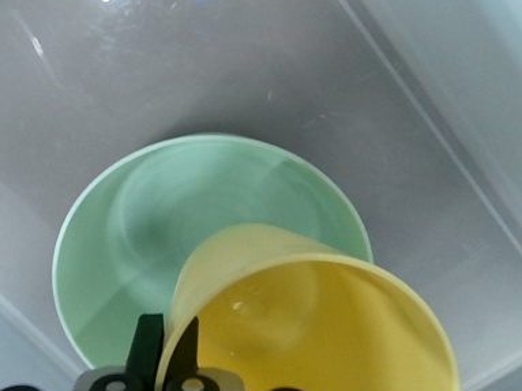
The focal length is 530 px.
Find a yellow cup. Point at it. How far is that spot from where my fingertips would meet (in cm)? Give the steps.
Where the fingertips would meet: at (167, 345), depth ≈ 16.4 cm
Yellow cup: at (295, 314), depth ≈ 21.5 cm
Ahead = object depth − fingertip depth = 21.5 − 16.4 = 5.1 cm
Right of the fingertips ≈ 4.9 cm
Down from the fingertips ≈ 0.6 cm
Distance = √(ahead² + right² + down²) = √(5.1² + 4.9² + 0.6²) = 7.1 cm
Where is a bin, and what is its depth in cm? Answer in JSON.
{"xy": [7, 3], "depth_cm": 21.3}
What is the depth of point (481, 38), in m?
0.152
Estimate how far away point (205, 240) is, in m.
0.226
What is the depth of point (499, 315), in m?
0.253
